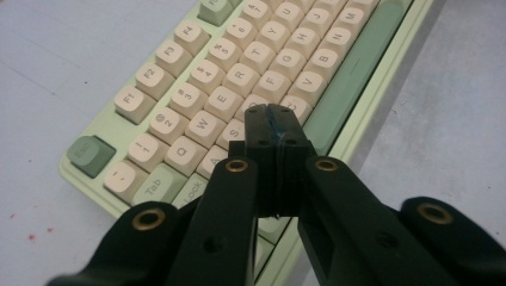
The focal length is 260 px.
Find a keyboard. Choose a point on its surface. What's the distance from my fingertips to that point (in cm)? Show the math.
Where the fingertips would meet: pixel (264, 132), depth ≈ 10.8 cm
Keyboard: pixel (239, 78), depth ≈ 15.3 cm
Ahead = object depth − fingertip depth = 15.3 − 10.8 = 4.5 cm
Right of the fingertips ≈ -1.3 cm
Down from the fingertips ≈ -3.4 cm
Distance = √(ahead² + right² + down²) = √(4.5² + (-1.3)² + (-3.4)²) = 5.8 cm
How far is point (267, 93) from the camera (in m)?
0.15
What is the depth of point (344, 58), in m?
0.16
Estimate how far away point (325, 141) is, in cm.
13.3
